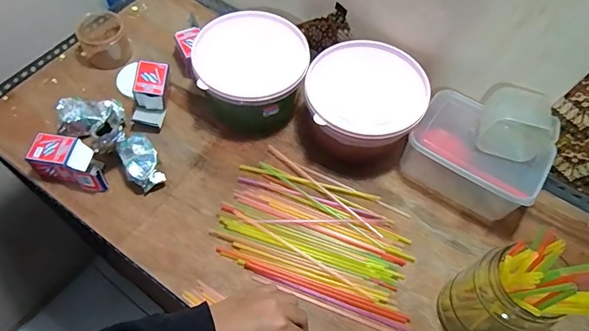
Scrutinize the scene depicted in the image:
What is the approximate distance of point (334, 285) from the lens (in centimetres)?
58.7

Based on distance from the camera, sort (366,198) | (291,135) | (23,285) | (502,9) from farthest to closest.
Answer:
(23,285) → (291,135) → (366,198) → (502,9)

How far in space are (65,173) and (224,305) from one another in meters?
0.35

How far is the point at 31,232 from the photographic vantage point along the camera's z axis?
4.314ft

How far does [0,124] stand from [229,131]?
40.7 centimetres

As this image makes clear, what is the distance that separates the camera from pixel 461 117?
658 mm

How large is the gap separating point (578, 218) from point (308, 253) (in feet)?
1.44

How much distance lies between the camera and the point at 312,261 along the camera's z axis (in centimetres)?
59.6

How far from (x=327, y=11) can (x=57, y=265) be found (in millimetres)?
1317

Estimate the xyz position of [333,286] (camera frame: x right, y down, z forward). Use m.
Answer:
(0.056, 0.175, 0.587)

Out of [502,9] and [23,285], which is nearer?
[502,9]

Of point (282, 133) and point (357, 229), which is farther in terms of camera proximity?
point (282, 133)

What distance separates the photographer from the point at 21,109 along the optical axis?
71.6 cm

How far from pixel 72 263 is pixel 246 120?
112.8 cm

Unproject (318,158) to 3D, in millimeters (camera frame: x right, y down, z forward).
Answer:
(41, -12, 717)

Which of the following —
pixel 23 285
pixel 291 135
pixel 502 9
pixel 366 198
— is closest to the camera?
pixel 502 9

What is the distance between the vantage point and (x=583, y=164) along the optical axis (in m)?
0.66

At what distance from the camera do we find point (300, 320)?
0.51 m

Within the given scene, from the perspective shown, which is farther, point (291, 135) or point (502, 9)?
point (291, 135)

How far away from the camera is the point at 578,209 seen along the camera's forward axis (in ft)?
2.26

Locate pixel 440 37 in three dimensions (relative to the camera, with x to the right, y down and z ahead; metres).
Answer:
(0.218, -0.191, 0.638)

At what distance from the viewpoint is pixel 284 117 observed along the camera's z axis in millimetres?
752

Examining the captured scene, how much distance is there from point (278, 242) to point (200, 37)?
36.9 cm
